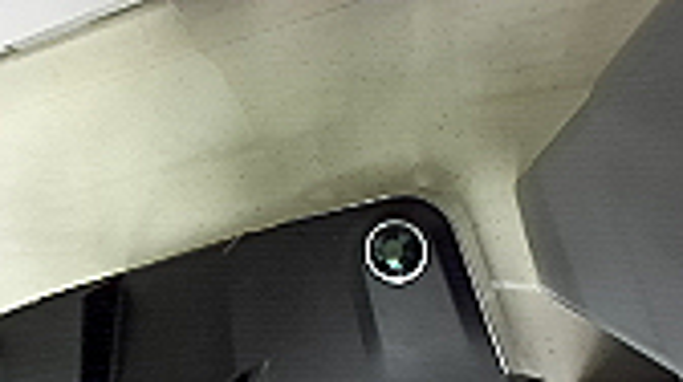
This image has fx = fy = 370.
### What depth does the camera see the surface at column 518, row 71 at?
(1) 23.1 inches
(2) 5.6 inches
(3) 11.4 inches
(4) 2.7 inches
1

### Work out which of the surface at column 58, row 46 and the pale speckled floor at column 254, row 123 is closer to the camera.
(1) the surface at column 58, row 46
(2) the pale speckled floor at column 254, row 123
2

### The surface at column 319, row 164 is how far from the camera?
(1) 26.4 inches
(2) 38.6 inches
1

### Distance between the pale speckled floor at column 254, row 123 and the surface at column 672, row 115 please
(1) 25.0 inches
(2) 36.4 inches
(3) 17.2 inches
1

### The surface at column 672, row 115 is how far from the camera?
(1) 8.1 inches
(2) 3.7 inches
1

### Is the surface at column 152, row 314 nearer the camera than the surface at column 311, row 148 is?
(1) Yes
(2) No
1

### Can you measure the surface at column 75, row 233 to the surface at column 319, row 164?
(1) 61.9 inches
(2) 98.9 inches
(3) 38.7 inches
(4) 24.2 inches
4

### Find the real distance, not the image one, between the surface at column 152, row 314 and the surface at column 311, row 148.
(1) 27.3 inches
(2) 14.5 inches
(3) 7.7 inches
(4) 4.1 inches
2

